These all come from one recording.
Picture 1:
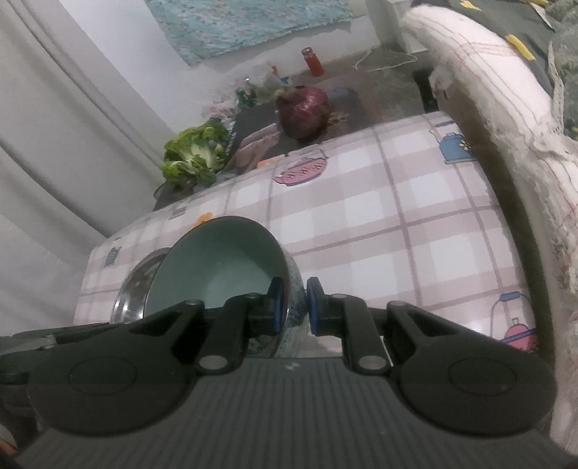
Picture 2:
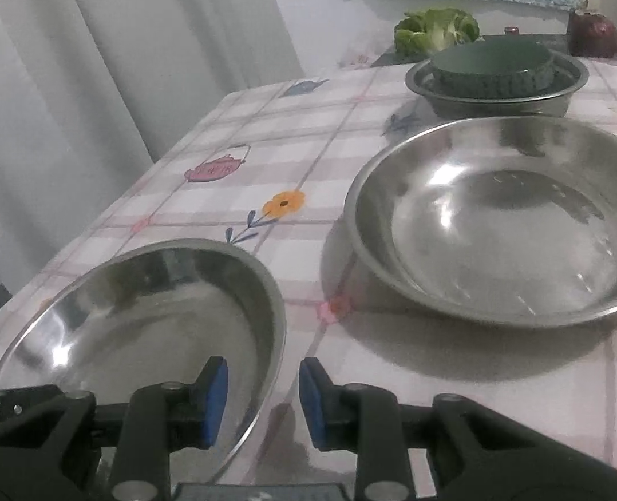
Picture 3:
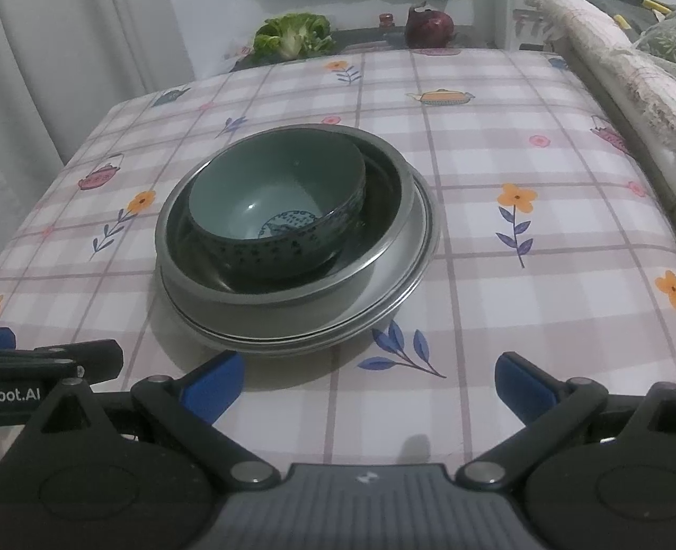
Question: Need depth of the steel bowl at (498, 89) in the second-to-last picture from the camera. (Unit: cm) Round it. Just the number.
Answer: 29

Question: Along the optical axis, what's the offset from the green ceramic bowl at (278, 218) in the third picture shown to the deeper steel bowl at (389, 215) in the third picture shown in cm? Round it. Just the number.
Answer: -5

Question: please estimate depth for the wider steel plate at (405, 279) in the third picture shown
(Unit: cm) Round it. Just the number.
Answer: 22

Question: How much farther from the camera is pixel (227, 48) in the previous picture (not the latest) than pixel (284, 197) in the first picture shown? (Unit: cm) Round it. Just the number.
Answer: 135

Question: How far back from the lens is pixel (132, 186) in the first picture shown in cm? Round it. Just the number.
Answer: 147

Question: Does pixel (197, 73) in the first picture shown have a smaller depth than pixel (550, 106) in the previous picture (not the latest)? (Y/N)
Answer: N

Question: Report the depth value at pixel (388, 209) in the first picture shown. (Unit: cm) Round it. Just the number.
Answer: 25

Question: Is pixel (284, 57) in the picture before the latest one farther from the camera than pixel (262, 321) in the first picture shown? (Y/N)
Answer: Y

